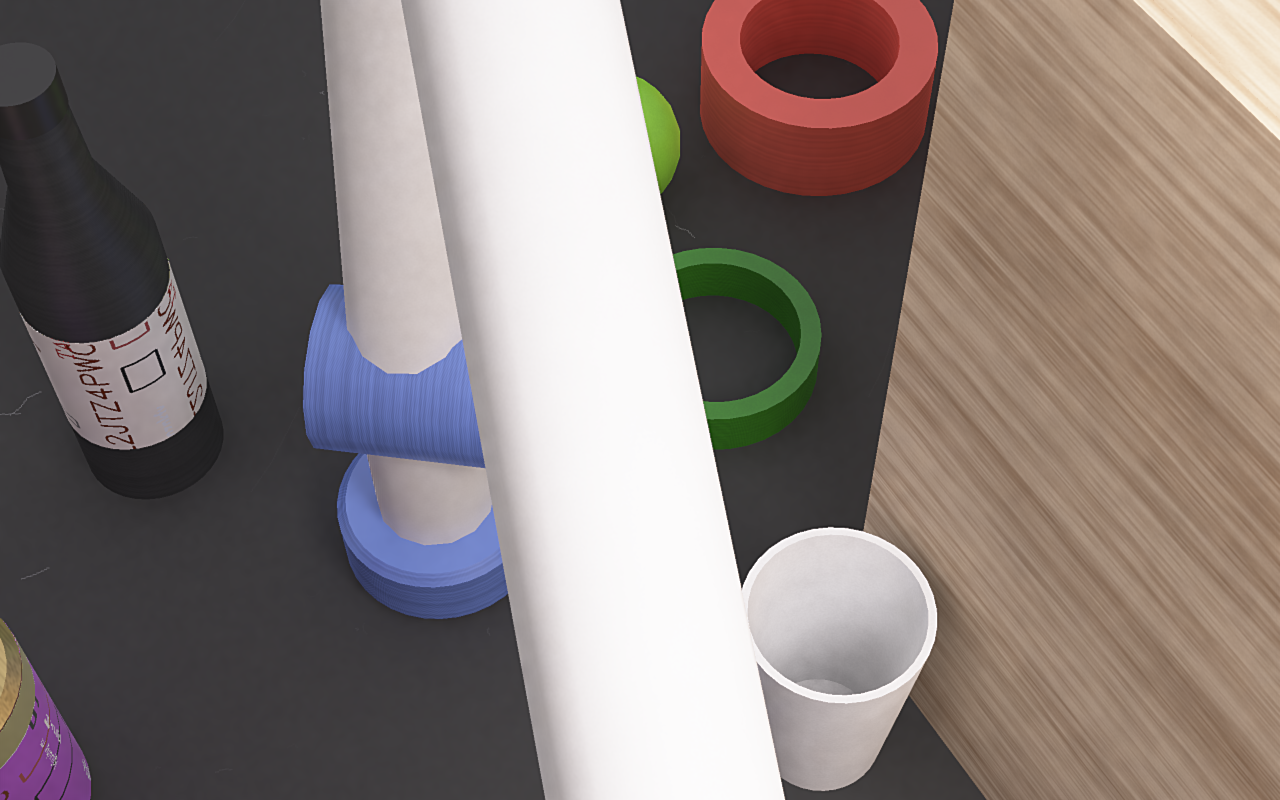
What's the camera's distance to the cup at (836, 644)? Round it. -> 77 cm
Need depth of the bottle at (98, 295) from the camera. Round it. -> 73 cm
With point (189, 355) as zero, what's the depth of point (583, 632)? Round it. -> -41 cm
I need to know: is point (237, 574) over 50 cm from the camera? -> yes
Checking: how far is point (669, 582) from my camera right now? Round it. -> 39 cm
